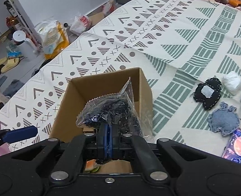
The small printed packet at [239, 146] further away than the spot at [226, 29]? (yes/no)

no

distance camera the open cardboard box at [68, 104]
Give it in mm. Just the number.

325

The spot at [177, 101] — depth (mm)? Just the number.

346

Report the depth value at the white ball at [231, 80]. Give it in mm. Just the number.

299

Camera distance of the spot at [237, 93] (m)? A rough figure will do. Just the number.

0.30

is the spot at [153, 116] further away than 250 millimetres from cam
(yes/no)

yes

